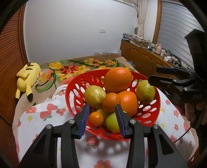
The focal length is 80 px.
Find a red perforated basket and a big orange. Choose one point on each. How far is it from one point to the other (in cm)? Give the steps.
Red perforated basket: pixel (72, 93), depth ≈ 20.3 cm
Big orange: pixel (117, 79), depth ≈ 21.7 cm
Gap across the image ≈ 12.8 cm
Depth gap = 21.7 - 20.3 = 1.4 cm
Total distance = sqrt(gap across the image^2 + depth gap^2) = sqrt(12.8^2 + 1.4^2) = 12.9 cm
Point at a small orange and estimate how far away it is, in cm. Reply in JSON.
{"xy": [96, 118], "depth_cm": 15.3}
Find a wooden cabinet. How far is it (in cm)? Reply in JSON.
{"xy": [142, 58], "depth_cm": 144.9}
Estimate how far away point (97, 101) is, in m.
0.19
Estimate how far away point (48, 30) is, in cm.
109.2
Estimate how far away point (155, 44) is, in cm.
139.5
